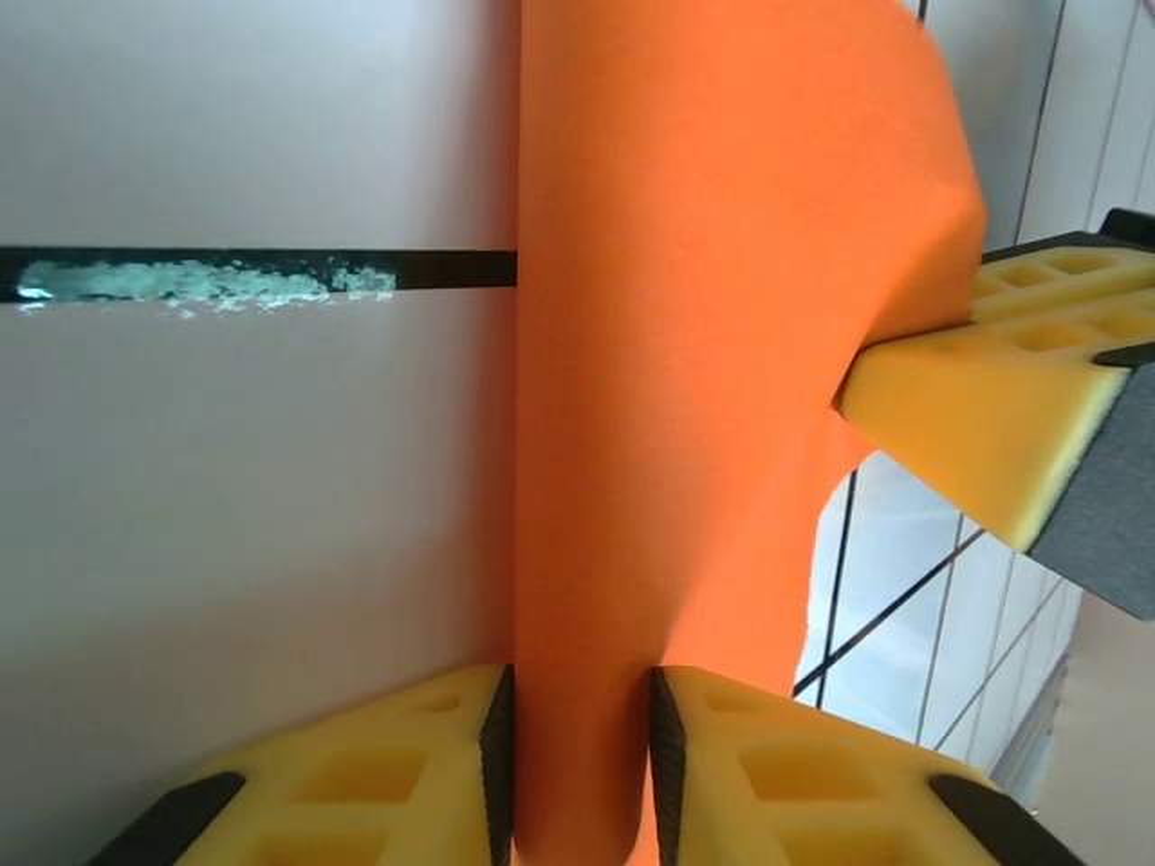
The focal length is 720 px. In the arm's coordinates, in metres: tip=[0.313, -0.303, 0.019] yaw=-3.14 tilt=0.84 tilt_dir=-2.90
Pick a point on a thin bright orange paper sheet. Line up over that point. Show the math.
Thin bright orange paper sheet: at (751, 206)
Spot straight below the gripper: (584, 697)
Offset right in the picture ≈ 0.028 m
Offset up in the picture ≈ 0.062 m
Picture right, in the arm's axes = (cos(yaw), sin(yaw)) = (cos(-3.14), sin(-3.14)) = (-1.000, -0.002)
Picture up, in the arm's axes = (-sin(yaw), cos(yaw)) = (0.002, -1.000)
Move = offset right * picture right + offset up * picture up = 0.028 * (-1.000, -0.002) + 0.062 * (0.002, -1.000) = (-0.028, -0.062) m
Goal = tip + move = (0.313, -0.303) + (-0.028, -0.062) = (0.285, -0.365) m
Length of the move = sqrt((-0.028)^2 + (-0.062)^2) = 0.068 m
Lined up before moving (within 0.02 m)? 0.068 >= 0.02, so no
